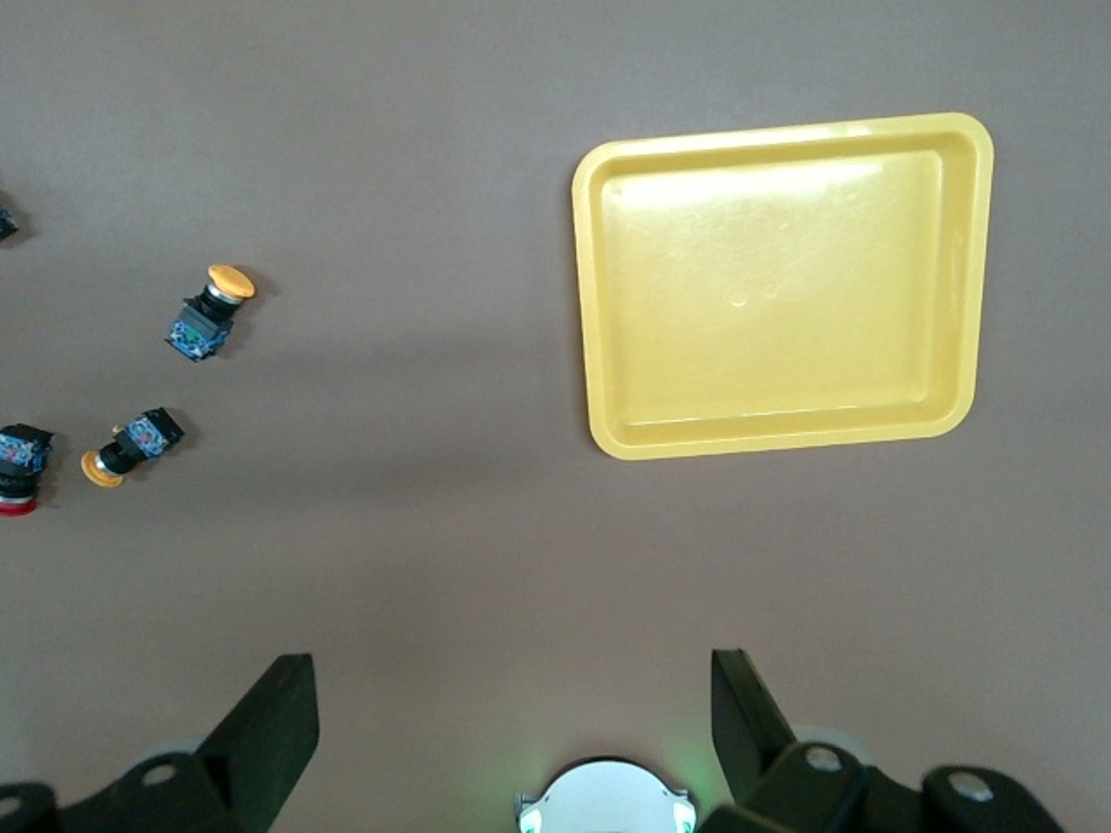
the yellow tray - width:
13.1 inches
estimated depth of the yellow tray:
22.8 inches
